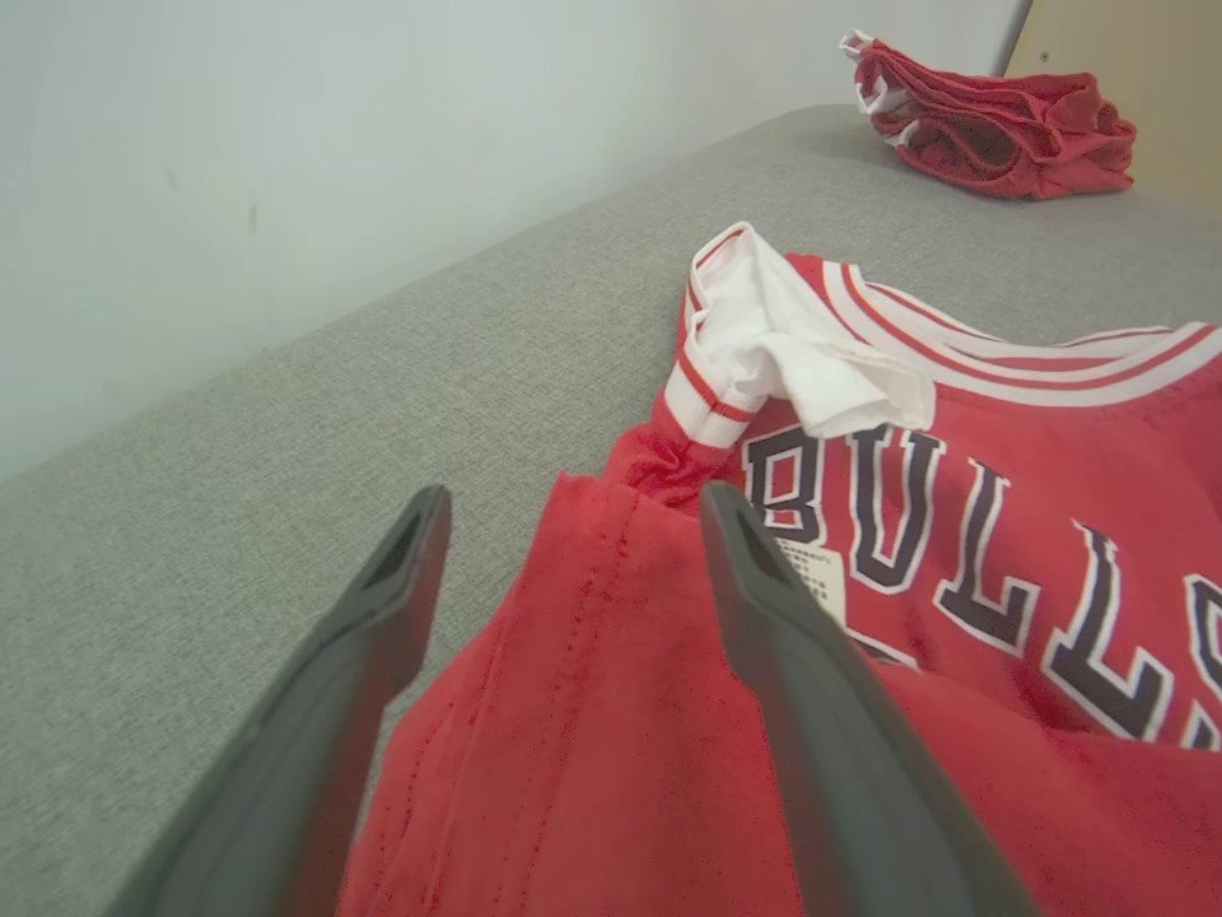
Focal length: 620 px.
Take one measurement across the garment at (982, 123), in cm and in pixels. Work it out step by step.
True size ≈ 16.8 cm
Endpoints: (858, 101), (1131, 151)
Apparent size = √((1131 − 858)² + (151 − 101)²) = 278 px
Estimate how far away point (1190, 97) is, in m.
0.911
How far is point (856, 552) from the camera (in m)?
0.183
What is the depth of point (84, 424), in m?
0.372
